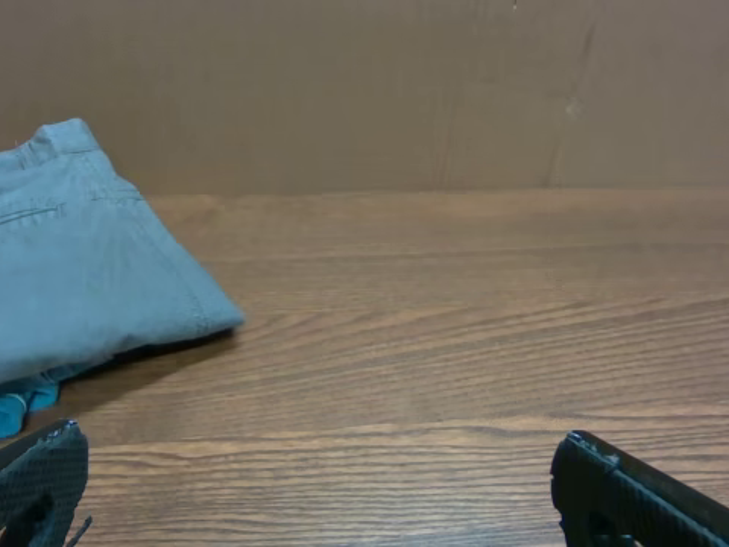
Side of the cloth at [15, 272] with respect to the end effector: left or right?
left
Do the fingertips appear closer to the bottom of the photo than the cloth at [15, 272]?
yes
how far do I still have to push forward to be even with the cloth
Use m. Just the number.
0.207
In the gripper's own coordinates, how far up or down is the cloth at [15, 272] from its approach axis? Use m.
0.063 down
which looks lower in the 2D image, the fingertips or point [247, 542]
point [247, 542]
